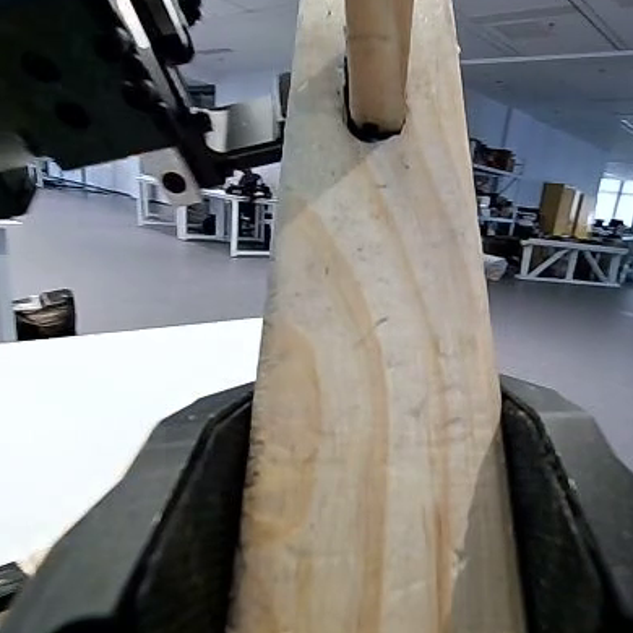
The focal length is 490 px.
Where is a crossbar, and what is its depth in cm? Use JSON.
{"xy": [377, 30], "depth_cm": 7.7}
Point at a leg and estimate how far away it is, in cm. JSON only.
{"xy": [380, 437], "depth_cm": 7.5}
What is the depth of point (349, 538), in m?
0.07
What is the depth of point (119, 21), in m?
0.10
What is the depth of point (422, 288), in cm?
8.3
